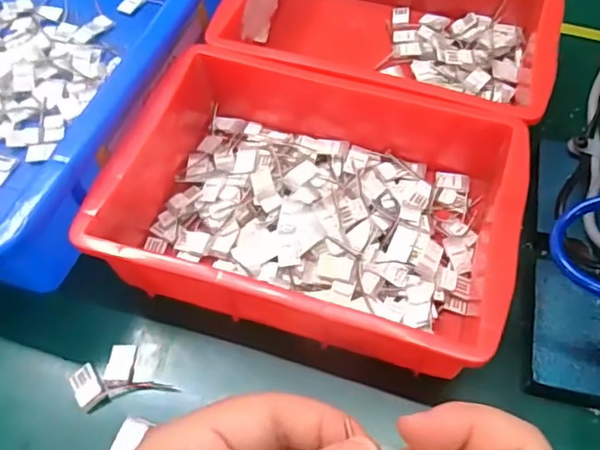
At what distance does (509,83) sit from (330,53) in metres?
0.121

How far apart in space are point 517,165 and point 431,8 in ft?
0.562

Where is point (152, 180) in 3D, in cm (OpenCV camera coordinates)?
(-8.1, -2.6, 32.7)

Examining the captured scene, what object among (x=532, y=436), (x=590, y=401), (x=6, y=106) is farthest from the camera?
(x=6, y=106)

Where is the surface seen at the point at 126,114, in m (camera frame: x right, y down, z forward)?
(-0.087, -0.057, 0.294)

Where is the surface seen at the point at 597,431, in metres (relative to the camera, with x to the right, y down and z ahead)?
(0.143, 0.098, 0.271)

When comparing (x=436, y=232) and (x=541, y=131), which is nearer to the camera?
(x=436, y=232)

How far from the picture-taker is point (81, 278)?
32.6 cm

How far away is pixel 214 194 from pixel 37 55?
0.160 metres

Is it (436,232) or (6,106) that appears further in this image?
(6,106)

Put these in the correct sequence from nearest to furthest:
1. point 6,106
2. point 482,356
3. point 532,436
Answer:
point 532,436 → point 482,356 → point 6,106

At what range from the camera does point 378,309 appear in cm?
29.4

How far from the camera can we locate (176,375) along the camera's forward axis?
0.976ft

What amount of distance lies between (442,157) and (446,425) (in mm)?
170

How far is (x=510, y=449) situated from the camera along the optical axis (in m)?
0.202

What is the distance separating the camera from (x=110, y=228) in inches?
12.64

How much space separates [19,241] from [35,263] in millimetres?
20

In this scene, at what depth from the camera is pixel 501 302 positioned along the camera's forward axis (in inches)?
9.58

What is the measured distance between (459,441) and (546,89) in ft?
0.622

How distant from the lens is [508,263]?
251mm

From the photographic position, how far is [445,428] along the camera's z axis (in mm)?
209

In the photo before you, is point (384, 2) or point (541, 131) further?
point (384, 2)

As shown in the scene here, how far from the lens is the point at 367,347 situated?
10.82 inches
